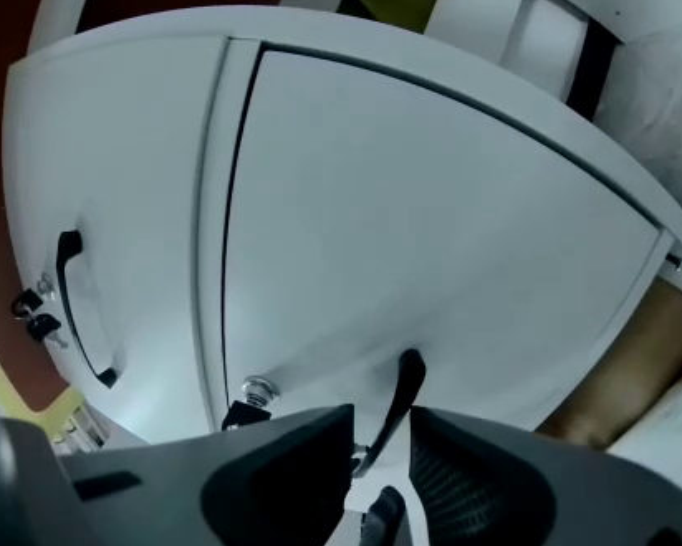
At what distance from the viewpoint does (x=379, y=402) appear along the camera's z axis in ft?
0.374

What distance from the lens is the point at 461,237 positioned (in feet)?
0.256

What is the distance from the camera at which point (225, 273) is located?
0.333 ft

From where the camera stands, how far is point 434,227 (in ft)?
0.259

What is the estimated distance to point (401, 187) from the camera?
3.01 inches

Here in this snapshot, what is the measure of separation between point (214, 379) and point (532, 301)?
0.162 m

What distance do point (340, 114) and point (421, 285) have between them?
63 mm

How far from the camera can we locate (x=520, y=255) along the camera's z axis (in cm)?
7.6

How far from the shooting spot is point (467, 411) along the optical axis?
108 millimetres

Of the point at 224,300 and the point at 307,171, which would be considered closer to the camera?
the point at 307,171

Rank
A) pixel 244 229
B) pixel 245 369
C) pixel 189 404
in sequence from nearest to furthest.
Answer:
pixel 244 229, pixel 245 369, pixel 189 404

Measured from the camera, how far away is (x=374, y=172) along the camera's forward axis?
0.076 metres

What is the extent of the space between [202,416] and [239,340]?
8.4 cm

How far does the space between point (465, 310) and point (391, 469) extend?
13.1 cm

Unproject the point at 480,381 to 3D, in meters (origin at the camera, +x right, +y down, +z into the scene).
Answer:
(0.064, 0.051, 0.099)

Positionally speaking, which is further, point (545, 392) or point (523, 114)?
point (545, 392)

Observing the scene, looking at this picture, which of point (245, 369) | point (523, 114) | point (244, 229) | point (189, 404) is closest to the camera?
point (523, 114)

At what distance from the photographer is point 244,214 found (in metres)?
0.090

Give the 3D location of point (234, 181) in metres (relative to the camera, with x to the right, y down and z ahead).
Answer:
(-0.038, -0.033, 0.086)

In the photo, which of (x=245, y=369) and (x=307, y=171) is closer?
(x=307, y=171)

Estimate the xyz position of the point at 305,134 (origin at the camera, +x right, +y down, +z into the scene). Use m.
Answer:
(-0.012, -0.044, 0.076)

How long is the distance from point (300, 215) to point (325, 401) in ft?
0.301

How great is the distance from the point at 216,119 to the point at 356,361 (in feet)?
0.356
